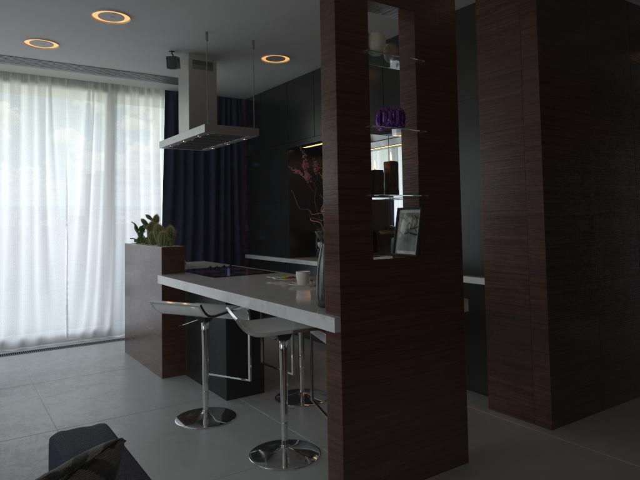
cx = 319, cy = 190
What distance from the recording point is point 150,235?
14.7 feet

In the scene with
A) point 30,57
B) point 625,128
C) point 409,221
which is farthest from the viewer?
point 30,57

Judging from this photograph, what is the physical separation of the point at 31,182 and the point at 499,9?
4356 mm

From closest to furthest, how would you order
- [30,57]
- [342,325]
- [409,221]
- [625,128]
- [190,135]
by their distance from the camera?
[342,325]
[409,221]
[625,128]
[190,135]
[30,57]

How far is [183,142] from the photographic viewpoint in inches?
179

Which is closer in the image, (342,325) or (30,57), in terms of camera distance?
(342,325)

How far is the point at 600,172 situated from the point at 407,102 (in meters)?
1.54

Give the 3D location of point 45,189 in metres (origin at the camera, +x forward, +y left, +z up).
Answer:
(5.24, 2.61, 0.02)

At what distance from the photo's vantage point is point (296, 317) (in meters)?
2.45

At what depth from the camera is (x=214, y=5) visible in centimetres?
360

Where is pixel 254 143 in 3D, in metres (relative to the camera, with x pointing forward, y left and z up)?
(6.20, 0.74, 0.53)

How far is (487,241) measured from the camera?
10.9 feet

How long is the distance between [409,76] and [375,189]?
577 millimetres

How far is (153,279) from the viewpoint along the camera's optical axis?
13.9 ft

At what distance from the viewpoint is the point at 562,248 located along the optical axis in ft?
10.1

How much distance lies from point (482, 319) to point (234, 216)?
3.49 metres

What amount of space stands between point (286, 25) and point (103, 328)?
11.6 feet

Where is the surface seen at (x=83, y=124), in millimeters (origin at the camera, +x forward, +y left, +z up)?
(5529, 2369, 661)

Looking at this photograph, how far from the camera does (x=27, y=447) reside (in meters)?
2.85

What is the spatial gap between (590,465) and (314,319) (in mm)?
1474

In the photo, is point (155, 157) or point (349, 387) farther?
point (155, 157)

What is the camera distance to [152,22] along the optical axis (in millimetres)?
3876

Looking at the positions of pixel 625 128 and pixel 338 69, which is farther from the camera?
pixel 625 128
